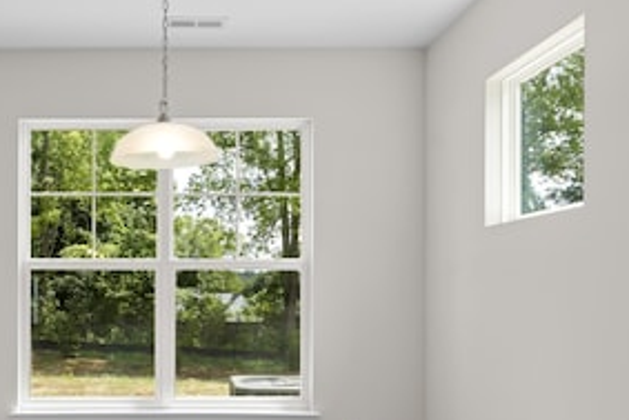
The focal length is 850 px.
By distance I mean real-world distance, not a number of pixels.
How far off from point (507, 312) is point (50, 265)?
2.57m

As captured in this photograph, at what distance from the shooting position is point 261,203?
206 inches

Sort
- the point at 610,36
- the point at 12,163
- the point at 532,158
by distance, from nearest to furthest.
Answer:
1. the point at 610,36
2. the point at 532,158
3. the point at 12,163

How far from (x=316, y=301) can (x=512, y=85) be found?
1617mm

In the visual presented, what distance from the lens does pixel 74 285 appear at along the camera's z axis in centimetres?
495

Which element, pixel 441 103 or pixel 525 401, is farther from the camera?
pixel 441 103

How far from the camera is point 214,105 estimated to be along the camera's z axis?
5.08m

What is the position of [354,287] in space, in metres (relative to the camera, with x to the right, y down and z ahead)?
(0.22, 0.46, 5.14)

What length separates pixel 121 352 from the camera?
4975mm

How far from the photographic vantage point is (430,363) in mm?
5118

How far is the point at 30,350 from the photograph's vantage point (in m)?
4.88

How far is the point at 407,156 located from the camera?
5.26 meters

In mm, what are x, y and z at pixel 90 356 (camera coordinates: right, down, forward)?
(-1342, 877, 4947)

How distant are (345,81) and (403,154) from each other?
550mm

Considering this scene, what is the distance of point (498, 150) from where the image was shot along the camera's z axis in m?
4.37

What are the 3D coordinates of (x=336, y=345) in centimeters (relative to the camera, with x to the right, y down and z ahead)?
(12, 80, 509)

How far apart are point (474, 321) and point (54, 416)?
7.87ft

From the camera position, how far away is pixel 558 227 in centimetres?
361

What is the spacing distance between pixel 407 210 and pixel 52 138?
7.12ft

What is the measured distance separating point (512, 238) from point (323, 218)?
1.37 m

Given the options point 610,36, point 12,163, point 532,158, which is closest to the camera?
point 610,36

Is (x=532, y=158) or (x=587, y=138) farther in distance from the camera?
(x=532, y=158)

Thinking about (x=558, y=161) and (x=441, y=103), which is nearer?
(x=558, y=161)
